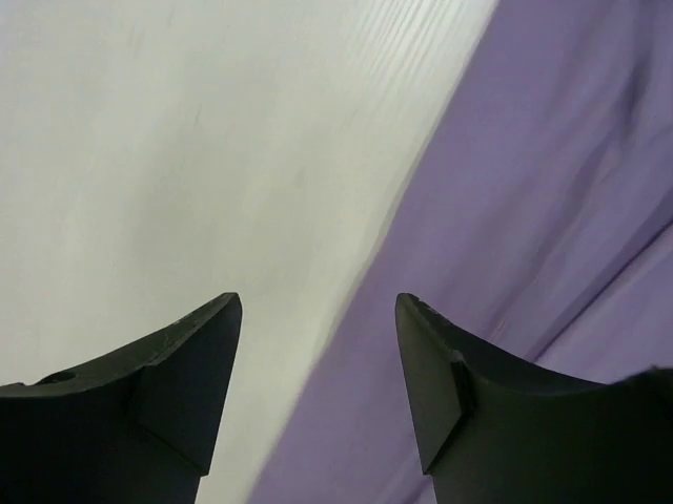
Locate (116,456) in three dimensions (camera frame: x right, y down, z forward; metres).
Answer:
(-0.036, 0.033, 0.068)

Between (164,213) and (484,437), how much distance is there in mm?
304

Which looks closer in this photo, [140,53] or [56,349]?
[140,53]

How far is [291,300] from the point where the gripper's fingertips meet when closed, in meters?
0.17

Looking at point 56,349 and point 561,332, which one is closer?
point 561,332

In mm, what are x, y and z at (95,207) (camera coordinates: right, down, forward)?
(-192, -42, 335)

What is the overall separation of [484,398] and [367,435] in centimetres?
28.9

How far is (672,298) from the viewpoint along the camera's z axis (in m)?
0.24

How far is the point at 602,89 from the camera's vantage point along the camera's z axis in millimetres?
223

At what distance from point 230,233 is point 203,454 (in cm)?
21.5

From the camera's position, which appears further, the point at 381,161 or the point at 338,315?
the point at 338,315

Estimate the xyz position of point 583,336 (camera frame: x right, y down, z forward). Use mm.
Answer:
(165, 51, 263)

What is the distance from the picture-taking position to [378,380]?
313 mm

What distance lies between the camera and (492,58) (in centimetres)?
23.4

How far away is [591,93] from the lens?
22.5 centimetres

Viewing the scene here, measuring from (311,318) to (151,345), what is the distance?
0.731ft

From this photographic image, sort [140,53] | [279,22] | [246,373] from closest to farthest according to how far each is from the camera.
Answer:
[279,22], [140,53], [246,373]

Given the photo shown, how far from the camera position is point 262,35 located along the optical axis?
264mm

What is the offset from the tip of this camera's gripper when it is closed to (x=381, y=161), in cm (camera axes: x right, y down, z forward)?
(3.9, -8.0, 11.9)

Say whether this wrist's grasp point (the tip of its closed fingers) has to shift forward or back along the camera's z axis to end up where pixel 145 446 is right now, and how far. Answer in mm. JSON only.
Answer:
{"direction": "back", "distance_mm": 71}

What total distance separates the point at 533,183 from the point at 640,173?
2.20 inches

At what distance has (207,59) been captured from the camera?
278 mm

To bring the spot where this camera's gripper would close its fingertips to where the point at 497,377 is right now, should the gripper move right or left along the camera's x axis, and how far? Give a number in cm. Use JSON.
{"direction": "right", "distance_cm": 3.5}

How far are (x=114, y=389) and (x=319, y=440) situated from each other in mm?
306

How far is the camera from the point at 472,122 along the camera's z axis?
0.25 metres

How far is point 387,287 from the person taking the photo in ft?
0.95

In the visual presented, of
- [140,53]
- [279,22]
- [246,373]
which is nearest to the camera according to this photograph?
[279,22]
